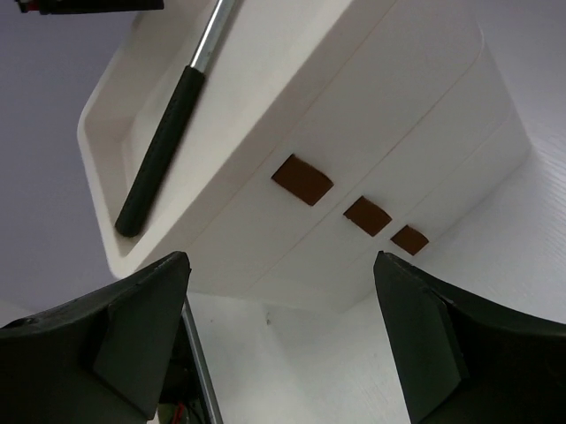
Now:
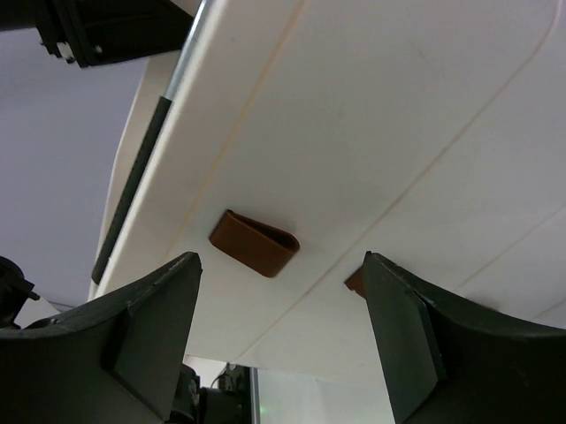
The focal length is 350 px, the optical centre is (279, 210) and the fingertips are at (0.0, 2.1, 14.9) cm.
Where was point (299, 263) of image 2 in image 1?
[322, 197]
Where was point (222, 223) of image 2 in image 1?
[284, 165]
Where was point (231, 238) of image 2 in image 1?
[288, 176]
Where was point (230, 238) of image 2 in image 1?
[288, 176]
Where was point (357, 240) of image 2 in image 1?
[364, 177]
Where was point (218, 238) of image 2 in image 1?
[279, 176]
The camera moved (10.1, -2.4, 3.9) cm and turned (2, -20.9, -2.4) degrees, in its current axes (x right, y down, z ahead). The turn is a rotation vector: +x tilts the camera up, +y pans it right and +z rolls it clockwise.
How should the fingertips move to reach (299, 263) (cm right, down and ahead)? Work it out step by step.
In image 1: (322, 197)
Lens distortion: small
Without the rotation = (322, 197) rotated by (-2, 20.9, 2.4) degrees = (465, 213)
Disparity in x = 465 - 299 = 166 px
Pixels from centre = 465 - 279 = 186 px
Depth = (focal length × move right - pixels from centre × move ahead) / disparity = (350 × 10.1 - 186 × 3.9) / 166 = (3535 - 725.4) / 166 = 2809.6 / 166 = 16.9 cm
Right of the camera = (x - centre x) × depth / focal length = (299 - 279) × 16.9 / 350 = 1.0 cm
Down from the camera = (y - centre y) × depth / focal length = (263 - 210) × 16.9 / 350 = 2.6 cm
From the fingertips = (right, down, depth) - fingertips = (1.0, 2.6, 16.9) - (0.0, 2.1, 14.9) = (1.0, 0.5, 2.0) cm
Is that point where the fingertips would close? no
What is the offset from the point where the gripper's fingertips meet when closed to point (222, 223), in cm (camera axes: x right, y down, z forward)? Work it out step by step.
In image 1: (284, 165)
Lens distortion: small
Without the rotation = (284, 165) rotated by (-2, 20.9, 2.4) degrees = (420, 178)
Disparity in x = 420 - 222 = 198 px
Pixels from centre = 420 - 279 = 141 px
Depth = (focal length × move right - pixels from centre × move ahead) / disparity = (350 × 10.1 - 141 × 3.9) / 198 = (3535 - 549.9) / 198 = 2985.1 / 198 = 15.1 cm
Right of the camera = (x - centre x) × depth / focal length = (222 - 279) × 15.1 / 350 = -2.5 cm
Down from the camera = (y - centre y) × depth / focal length = (223 - 210) × 15.1 / 350 = 0.6 cm
From the fingertips = (right, down, depth) - fingertips = (-2.5, 0.6, 15.1) - (0.0, 2.1, 14.9) = (-2.5, -1.5, 0.2) cm
Is that point where the fingertips would close? maybe
